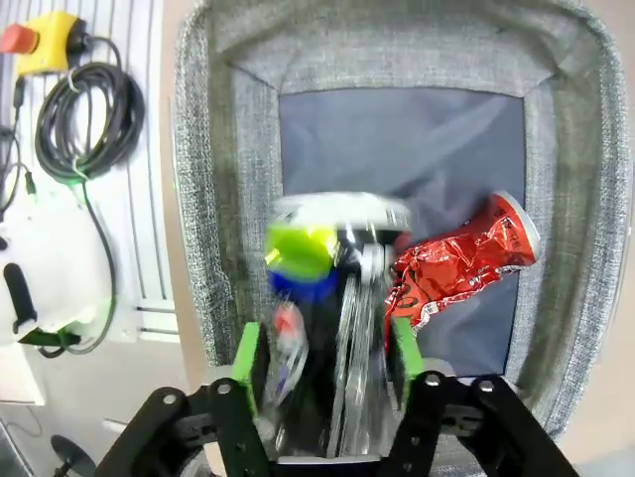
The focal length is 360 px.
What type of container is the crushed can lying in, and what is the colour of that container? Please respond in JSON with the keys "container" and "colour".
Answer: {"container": "fabric basket", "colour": "grey"}
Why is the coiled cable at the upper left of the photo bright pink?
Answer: The coiled cable is not bright pink; it is black.
Give me the range from the camera to point (443, 176). (in cm)
Answer: I'd say 21.7 centimeters.
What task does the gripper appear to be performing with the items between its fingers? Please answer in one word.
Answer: Grasping
